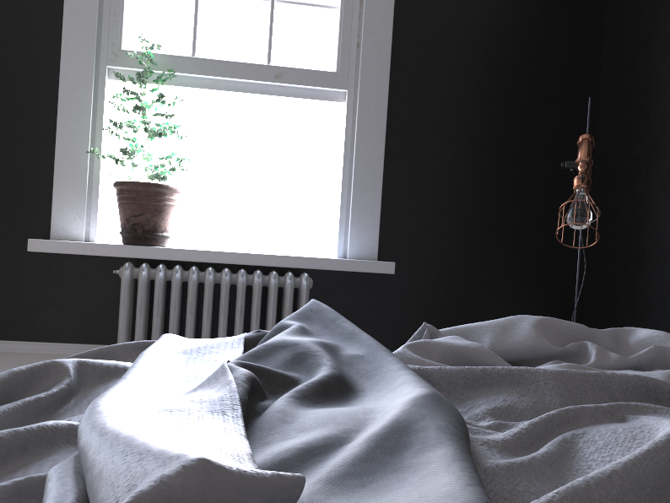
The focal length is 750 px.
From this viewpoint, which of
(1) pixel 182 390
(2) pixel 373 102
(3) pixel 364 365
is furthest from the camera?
(2) pixel 373 102

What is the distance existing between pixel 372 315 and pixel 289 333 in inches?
119

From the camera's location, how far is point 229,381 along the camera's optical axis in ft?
3.65

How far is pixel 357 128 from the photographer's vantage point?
14.4ft

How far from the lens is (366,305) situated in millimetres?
4546

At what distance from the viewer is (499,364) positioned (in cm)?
167

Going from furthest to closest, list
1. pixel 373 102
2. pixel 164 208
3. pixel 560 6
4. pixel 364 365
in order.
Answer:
1. pixel 560 6
2. pixel 373 102
3. pixel 164 208
4. pixel 364 365

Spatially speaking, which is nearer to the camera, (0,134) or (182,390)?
(182,390)

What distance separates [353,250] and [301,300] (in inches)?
19.2

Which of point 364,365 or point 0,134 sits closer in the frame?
point 364,365

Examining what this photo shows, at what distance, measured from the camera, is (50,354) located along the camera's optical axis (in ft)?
14.0

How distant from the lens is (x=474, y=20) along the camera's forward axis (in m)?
4.62

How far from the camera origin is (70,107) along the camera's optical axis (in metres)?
4.17

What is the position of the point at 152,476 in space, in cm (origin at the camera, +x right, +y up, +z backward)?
(-13, -16, -55)

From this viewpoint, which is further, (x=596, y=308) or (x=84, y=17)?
(x=596, y=308)

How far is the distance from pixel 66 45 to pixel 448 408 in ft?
12.5

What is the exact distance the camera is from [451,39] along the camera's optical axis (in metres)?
4.61

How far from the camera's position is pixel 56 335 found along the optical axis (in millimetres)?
4301

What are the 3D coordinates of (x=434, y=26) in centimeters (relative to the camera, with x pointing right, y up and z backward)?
(61, 137, -459)

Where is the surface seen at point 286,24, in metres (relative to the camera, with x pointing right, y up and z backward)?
(-0.28, 1.32, -4.39)

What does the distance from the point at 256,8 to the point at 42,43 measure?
47.9 inches

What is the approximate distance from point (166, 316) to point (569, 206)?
2.58 metres

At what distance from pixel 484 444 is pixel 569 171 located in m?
3.97
